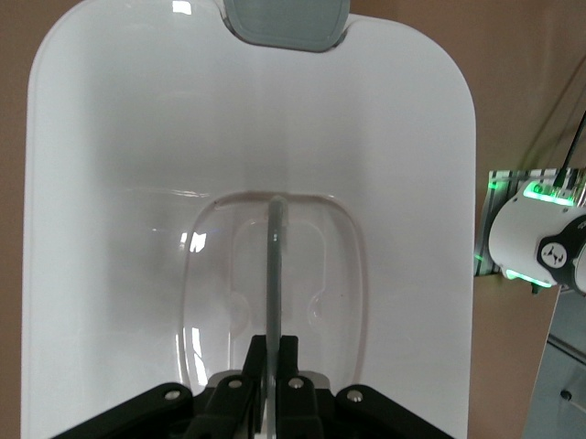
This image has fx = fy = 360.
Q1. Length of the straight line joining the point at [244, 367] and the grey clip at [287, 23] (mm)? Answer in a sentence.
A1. The direct distance between the point at [244, 367] and the grey clip at [287, 23] works out to 174 mm.

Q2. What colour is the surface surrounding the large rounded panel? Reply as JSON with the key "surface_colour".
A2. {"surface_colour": "brown"}

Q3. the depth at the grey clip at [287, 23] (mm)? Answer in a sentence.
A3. The grey clip at [287, 23] has a depth from the camera of 192 mm.

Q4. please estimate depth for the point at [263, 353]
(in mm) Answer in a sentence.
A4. The point at [263, 353] appears at a camera distance of 144 mm.

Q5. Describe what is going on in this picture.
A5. A black gripper reaches in from the bottom edge over a large, glossy white panel with rounded corners. The panel has a grey clip at its top edge and a clear moulded piece near its middle. To the right is a rounded white and black device with glowing lights, and the surface around the panel is brown.

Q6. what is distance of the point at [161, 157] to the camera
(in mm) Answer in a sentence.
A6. The camera sees the point at [161, 157] at a depth of 193 mm.

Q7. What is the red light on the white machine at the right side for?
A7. The light is green, not red.

